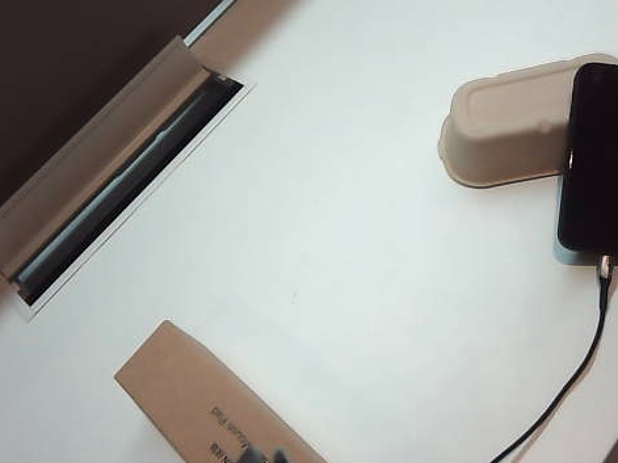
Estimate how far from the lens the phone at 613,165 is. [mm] The phone at 613,165 sits about 490 millimeters away.
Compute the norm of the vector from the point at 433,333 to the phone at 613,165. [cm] ~20.4 centimeters
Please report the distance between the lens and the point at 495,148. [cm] The depth is 55.0 centimeters.
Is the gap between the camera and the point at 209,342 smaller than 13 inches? no
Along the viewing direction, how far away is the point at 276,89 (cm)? Roughly 75.4 centimeters from the viewpoint.
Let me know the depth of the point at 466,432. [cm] I'd say 46.4 centimeters.
